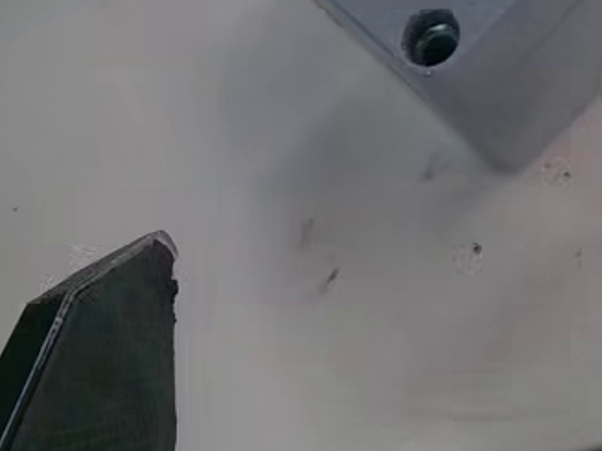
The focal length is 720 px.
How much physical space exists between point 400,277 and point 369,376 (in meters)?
0.020

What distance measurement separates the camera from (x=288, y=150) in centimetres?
15.9

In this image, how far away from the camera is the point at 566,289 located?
0.423 ft

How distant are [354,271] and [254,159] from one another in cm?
3.5

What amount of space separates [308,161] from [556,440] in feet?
0.239

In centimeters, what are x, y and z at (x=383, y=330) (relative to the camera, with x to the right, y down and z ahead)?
(1.7, 2.0, 14.5)

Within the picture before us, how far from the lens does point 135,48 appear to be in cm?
18.5

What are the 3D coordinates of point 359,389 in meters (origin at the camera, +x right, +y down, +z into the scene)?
(0.012, 0.032, 0.145)

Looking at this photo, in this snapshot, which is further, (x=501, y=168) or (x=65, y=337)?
(x=501, y=168)

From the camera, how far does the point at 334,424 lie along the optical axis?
0.145m

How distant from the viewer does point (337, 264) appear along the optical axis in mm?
151

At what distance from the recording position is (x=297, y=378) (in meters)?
0.149

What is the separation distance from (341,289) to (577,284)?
4.6 cm

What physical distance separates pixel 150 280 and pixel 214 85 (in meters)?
0.078

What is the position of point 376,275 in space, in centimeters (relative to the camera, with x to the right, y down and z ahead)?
(1.5, 1.0, 14.7)

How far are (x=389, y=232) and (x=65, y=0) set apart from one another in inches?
4.62

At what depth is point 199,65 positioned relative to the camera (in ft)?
0.570

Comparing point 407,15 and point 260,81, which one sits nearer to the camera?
point 407,15

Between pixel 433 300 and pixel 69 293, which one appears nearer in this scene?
pixel 69 293

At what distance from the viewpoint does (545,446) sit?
0.128 m

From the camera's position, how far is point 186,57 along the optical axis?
17.6 centimetres
